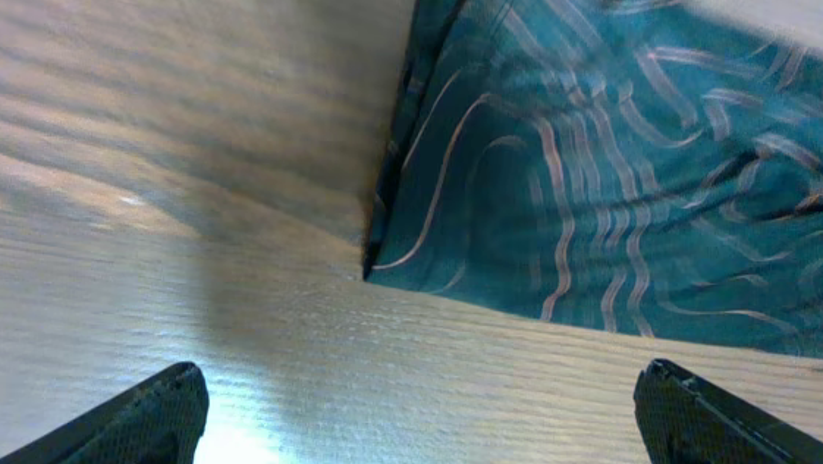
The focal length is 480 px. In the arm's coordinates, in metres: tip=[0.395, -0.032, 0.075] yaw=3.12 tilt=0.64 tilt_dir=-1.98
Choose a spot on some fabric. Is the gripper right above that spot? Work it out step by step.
Fabric: at (633, 182)
Where the gripper would land: (355, 335)
Offset right in the image ≈ 0.116 m
Offset up in the image ≈ 0.064 m
Image right, in the arm's axes = (cos(yaw), sin(yaw)) = (cos(3.12), sin(3.12)) = (-1.000, 0.022)
Image up, in the arm's axes = (-sin(yaw), cos(yaw)) = (-0.022, -1.000)
Move = offset right × image right + offset up × image up = 0.116 × (-1.000, 0.022) + 0.064 × (-0.022, -1.000) = (-0.117, -0.061) m
New position = tip + move = (0.395, -0.032) + (-0.117, -0.061) = (0.278, -0.093) m
Distance to move = √((-0.117)² + (-0.061)²) = 0.132 m
Lined up (within 0.02 m)? 0.132 ≥ 0.02, so no
